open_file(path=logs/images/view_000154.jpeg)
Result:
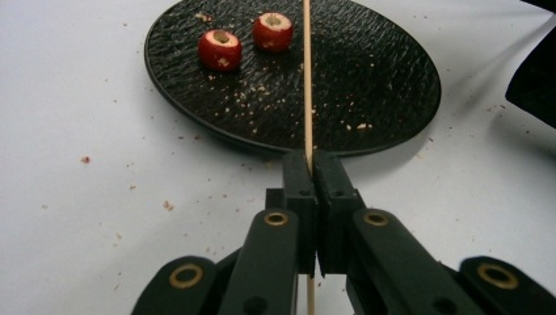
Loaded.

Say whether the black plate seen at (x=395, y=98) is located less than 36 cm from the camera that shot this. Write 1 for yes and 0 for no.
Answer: 1
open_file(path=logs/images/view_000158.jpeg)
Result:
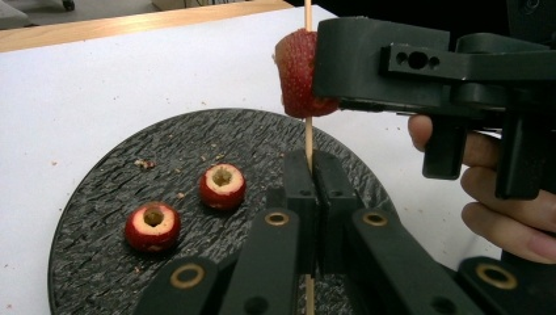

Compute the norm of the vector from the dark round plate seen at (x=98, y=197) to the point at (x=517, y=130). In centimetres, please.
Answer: 20.8
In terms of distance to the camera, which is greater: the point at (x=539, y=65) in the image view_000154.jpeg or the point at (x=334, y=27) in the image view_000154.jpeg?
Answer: point at (x=334, y=27) in the image view_000154.jpeg
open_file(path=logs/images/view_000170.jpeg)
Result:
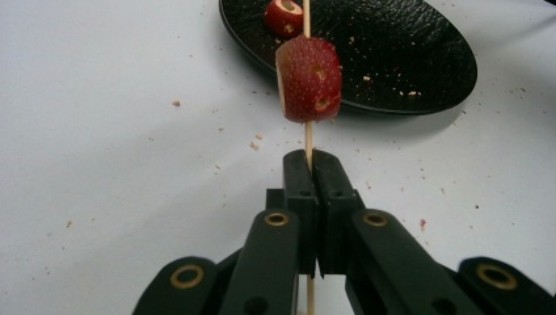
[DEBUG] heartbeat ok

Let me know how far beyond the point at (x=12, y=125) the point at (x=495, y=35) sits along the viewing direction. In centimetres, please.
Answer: 17.5
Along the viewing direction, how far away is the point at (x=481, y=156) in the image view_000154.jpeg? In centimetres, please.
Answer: 19.1
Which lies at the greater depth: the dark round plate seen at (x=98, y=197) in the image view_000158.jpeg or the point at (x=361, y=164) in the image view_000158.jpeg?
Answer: point at (x=361, y=164) in the image view_000158.jpeg
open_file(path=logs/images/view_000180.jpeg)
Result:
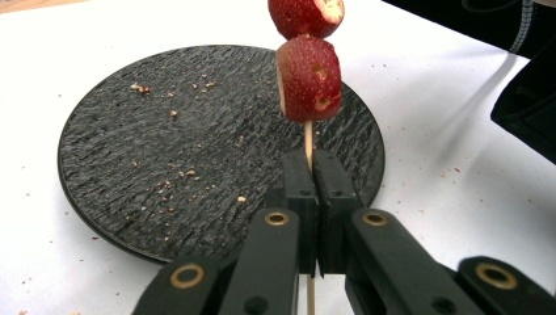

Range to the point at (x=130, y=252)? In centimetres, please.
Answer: 12.9
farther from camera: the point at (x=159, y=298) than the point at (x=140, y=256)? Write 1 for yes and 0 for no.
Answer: 0
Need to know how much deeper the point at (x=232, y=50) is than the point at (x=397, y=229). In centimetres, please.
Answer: 19.5
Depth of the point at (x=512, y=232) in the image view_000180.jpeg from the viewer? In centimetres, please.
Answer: 18.8
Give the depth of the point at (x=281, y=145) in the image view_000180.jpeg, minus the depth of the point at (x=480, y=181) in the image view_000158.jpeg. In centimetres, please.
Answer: 7.3
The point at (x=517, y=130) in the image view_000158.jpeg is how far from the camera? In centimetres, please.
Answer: 9.6
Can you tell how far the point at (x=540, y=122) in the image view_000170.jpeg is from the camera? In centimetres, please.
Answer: 23.3
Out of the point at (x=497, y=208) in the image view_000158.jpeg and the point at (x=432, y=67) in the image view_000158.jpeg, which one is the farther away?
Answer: point at (x=497, y=208) in the image view_000158.jpeg
